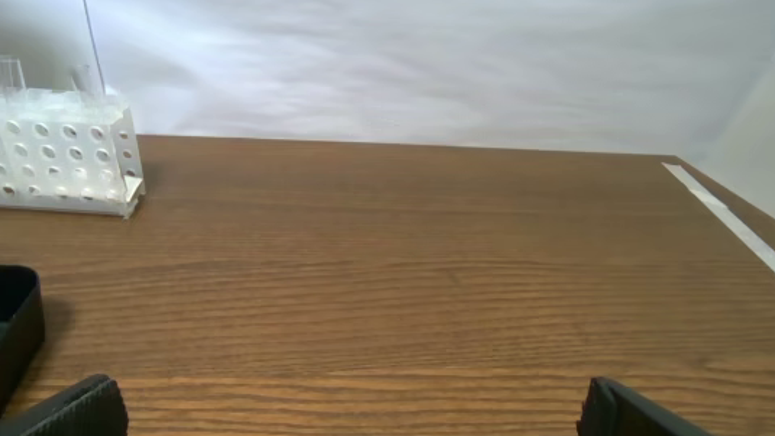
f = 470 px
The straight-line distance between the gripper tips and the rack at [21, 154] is 0.423 m.
